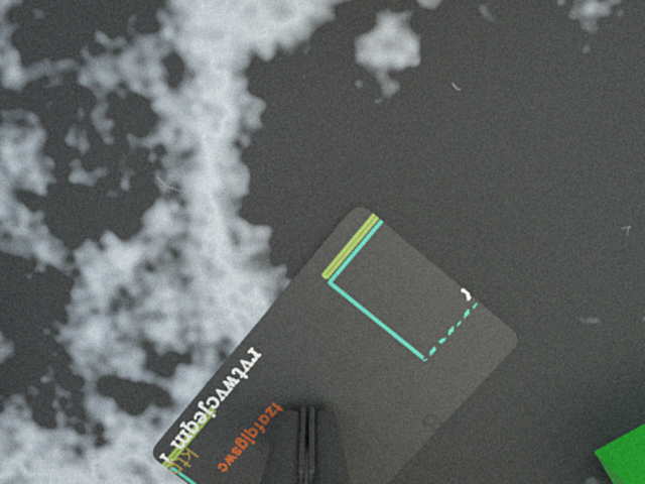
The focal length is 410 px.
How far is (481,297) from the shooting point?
10.3cm

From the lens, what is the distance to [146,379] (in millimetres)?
106

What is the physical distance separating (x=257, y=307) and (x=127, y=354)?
0.118 ft

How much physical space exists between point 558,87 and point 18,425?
6.27 inches

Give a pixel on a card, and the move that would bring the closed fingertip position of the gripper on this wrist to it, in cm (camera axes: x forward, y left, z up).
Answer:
(345, 359), offset (0.0, -1.0, 1.9)

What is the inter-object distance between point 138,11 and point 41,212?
2.08 inches

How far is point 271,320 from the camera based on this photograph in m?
0.103

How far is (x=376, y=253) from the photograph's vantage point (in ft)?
0.329

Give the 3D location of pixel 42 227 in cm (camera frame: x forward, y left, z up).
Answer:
(10.1, 6.8, 0.4)

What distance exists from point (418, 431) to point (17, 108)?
0.414 feet

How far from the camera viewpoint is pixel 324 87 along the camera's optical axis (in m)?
0.096

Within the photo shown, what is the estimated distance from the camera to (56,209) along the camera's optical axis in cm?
10.0

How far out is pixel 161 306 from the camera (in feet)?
0.339

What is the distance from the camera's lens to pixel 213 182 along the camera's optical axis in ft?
0.324

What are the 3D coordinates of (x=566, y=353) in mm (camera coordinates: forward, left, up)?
(105, -62, -28)
